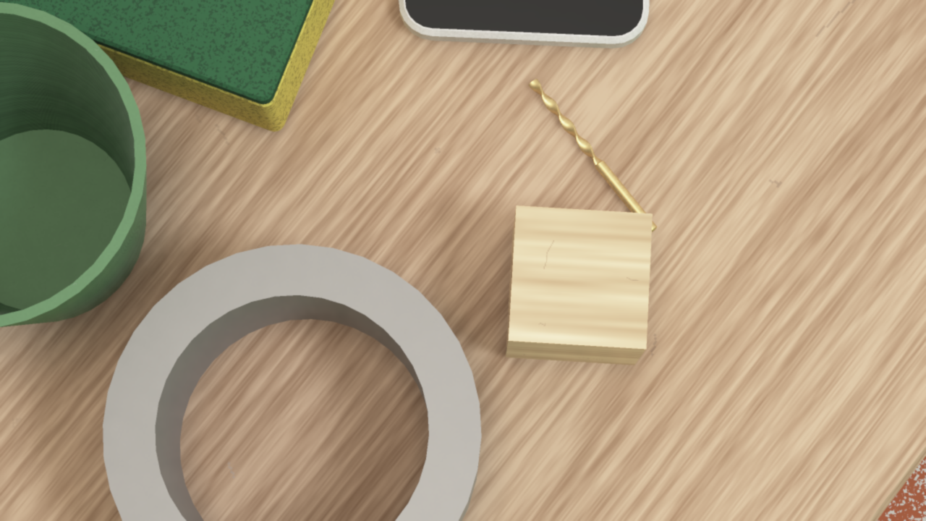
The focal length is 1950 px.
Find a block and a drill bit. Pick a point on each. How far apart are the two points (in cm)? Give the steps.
Block: pixel (579, 285), depth ~ 55.7 cm
Drill bit: pixel (590, 153), depth ~ 60.0 cm
Difference across the image ~ 4.1 cm
Depth difference = 60.0 - 55.7 = 4.3 cm
Straight-line distance = sqrt(difference across the image**2 + depth difference**2) = sqrt(4.1**2 + 4.3**2) = 5.9 cm
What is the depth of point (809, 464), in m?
0.59
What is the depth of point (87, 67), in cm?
53.7
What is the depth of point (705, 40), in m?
0.61
